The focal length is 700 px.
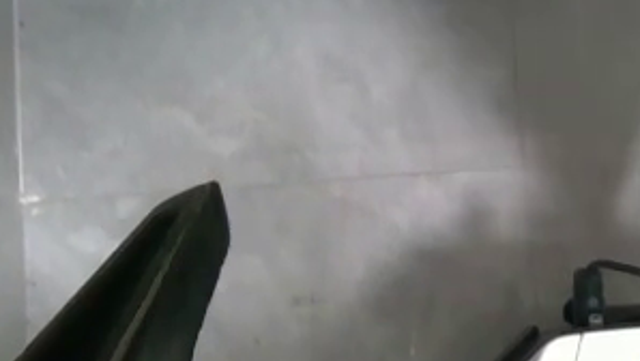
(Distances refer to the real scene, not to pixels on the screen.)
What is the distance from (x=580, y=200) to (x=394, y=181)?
21.0 centimetres

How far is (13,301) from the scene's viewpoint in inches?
31.05

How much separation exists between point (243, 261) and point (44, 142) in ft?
0.832

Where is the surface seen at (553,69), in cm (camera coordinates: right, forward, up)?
(26.3, 77.3, 12.6)

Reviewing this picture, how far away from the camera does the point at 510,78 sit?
77.7cm

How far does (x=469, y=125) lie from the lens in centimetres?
77.4

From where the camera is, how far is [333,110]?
79.3cm

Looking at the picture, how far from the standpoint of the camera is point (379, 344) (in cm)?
75.2

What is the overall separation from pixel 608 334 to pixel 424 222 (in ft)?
0.985

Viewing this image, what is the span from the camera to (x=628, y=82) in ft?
2.497

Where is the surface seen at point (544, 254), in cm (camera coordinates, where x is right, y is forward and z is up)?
(24.7, 74.4, -8.1)

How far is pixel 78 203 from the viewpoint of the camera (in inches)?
32.12

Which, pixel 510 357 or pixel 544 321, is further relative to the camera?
pixel 544 321

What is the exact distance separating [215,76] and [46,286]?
292 mm

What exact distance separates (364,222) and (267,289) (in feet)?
0.415

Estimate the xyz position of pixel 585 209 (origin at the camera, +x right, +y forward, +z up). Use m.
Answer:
(0.295, 0.747, -0.031)

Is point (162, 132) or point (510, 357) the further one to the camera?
point (162, 132)

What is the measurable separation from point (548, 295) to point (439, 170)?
0.183m

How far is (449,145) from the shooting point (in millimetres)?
773

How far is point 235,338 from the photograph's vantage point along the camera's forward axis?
0.770m
